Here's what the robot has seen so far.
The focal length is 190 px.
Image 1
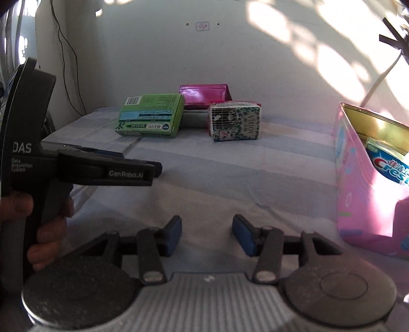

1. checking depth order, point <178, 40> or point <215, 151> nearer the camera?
Point <215, 151>
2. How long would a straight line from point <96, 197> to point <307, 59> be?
0.461 m
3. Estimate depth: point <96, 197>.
0.201 m
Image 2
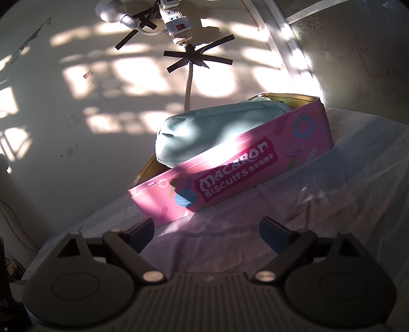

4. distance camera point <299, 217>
0.172 m
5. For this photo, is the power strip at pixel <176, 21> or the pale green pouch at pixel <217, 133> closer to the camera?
The pale green pouch
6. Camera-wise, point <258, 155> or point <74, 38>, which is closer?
Point <258, 155>
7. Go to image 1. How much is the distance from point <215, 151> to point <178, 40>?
0.337 m
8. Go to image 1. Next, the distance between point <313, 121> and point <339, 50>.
0.190 m
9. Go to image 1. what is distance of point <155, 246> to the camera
0.076 m
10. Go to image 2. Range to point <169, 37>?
0.459 m
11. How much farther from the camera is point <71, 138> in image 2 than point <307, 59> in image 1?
0.187 m
